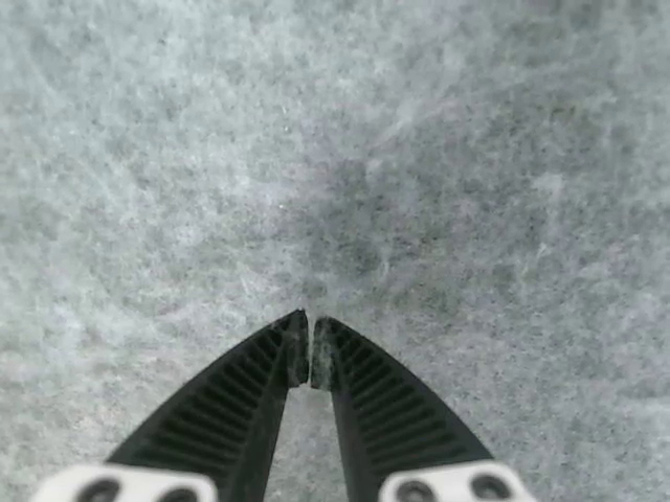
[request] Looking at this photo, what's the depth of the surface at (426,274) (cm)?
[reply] 12.5 cm
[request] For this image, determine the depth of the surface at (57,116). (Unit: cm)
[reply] 11.9 cm
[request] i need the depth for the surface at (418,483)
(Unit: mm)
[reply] 73 mm
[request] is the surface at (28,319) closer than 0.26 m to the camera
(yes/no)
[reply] yes
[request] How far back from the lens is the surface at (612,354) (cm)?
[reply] 12.9 cm
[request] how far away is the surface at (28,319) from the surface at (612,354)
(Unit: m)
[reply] 0.160 m
